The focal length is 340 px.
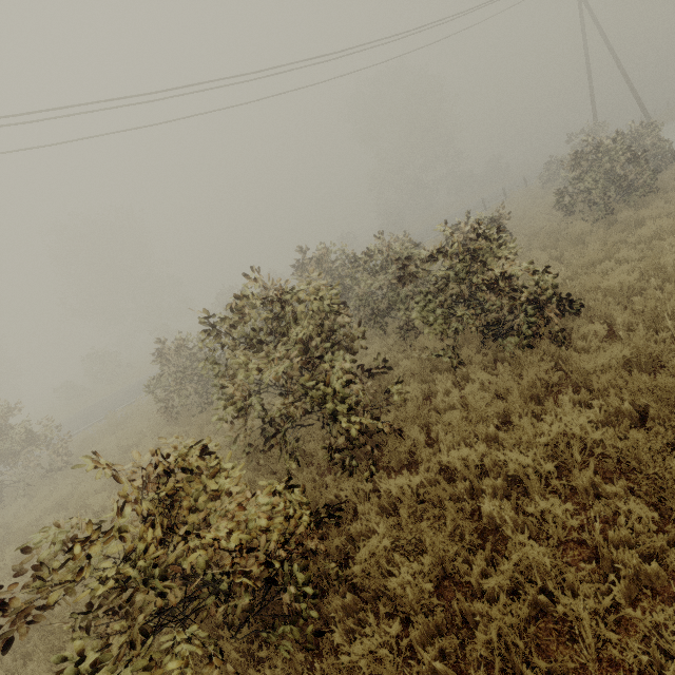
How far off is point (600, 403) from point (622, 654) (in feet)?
9.97

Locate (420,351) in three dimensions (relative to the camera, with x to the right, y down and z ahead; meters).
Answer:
(1.95, 0.34, 7.94)

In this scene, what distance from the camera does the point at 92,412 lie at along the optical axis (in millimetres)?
20625

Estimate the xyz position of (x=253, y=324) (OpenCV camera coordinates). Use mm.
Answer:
(-1526, -240, 6141)

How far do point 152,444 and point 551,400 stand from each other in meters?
11.2

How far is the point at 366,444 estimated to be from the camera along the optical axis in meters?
5.97

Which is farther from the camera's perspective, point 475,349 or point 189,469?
point 475,349

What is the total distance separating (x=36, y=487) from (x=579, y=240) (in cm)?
2047

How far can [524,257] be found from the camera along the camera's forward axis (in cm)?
1232

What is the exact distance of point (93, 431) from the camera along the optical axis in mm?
16281

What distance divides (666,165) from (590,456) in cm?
1660

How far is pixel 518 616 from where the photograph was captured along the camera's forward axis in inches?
124

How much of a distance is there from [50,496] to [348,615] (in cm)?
1133

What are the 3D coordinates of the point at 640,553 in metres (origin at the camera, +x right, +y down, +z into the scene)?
(2.83, 2.01, 3.15)

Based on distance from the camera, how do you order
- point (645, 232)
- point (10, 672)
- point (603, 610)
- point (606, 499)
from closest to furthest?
1. point (603, 610)
2. point (606, 499)
3. point (10, 672)
4. point (645, 232)

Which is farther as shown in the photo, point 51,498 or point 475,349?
point 51,498

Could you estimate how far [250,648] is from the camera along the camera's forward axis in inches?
157

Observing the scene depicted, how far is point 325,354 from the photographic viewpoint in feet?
18.5

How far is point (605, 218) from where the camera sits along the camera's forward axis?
11844mm

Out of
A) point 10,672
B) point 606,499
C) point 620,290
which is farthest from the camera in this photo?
point 620,290
